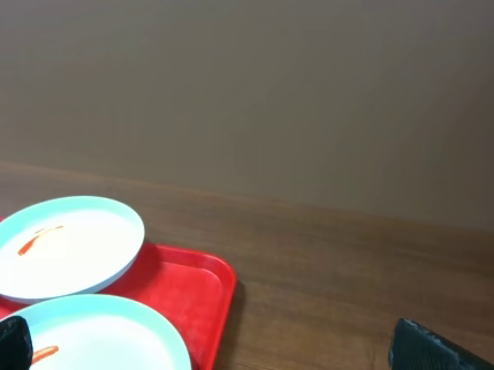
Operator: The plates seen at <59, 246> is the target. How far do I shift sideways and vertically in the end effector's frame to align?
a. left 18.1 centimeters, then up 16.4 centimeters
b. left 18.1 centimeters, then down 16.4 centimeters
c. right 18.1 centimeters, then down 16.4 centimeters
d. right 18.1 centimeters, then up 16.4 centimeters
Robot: b
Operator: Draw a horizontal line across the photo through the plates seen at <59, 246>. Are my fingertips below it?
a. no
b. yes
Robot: b
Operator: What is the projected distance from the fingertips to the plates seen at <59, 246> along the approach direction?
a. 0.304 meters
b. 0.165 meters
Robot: a
